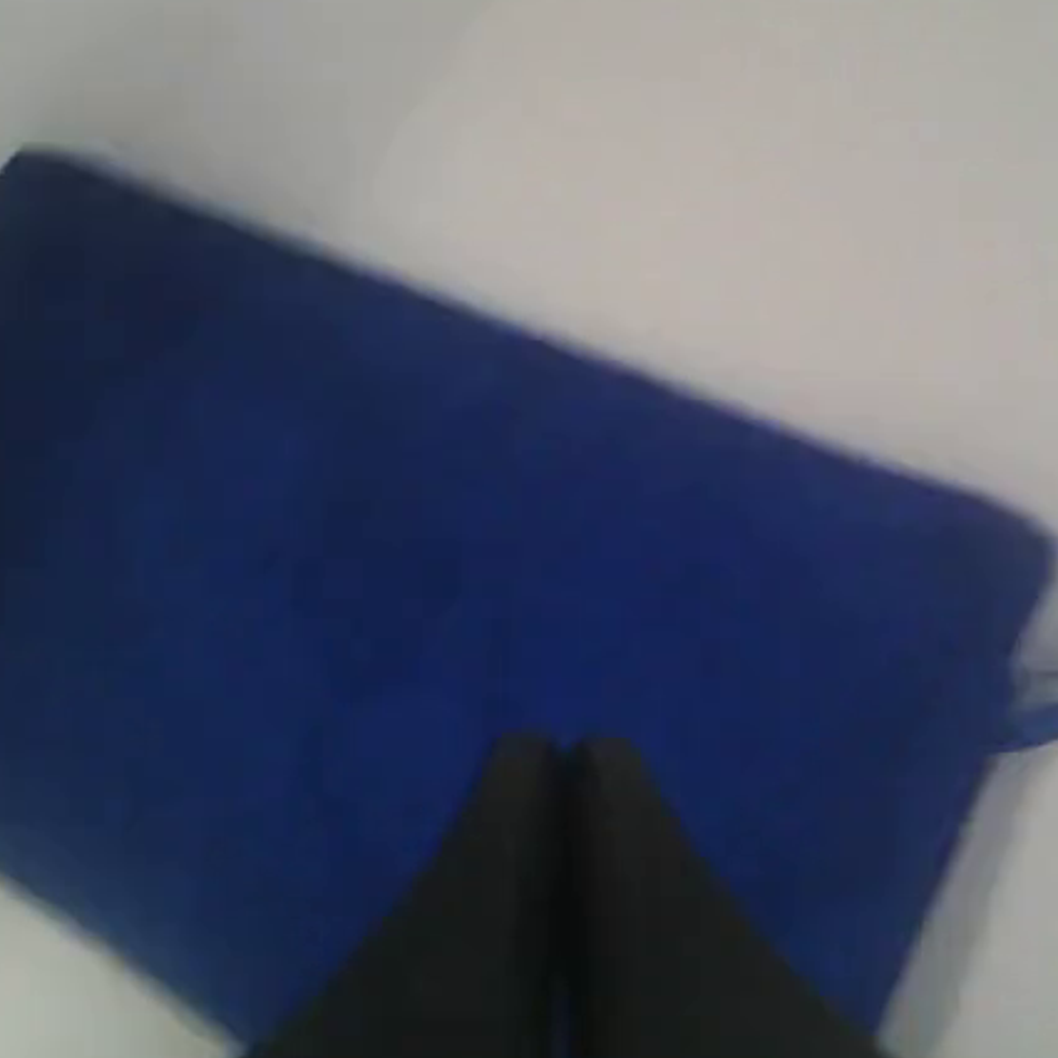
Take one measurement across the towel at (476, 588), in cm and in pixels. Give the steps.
Real size ≈ 14.7 cm
Edge pixels: (337, 959), (568, 345)
Size in the image = √((568 - 337)² + (959 - 345)²) = 656 px
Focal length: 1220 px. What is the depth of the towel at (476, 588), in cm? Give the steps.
Depth = focal length × real size / size in the image = 1220 × 14.7 / 656 = 27.3 cm
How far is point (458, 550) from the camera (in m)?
0.281
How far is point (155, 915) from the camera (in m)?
0.267
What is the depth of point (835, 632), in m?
0.255
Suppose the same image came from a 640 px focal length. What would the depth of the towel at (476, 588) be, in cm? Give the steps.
Depth = focal length × real size / size in the image = 640 × 14.7 / 656 = 14.3 cm
